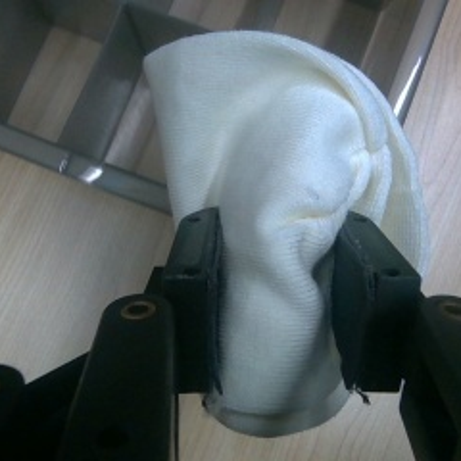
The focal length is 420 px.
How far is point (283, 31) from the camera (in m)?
0.233
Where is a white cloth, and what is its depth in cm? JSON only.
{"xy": [289, 152], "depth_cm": 9.0}
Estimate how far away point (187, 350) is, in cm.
7.9
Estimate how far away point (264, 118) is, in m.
0.097
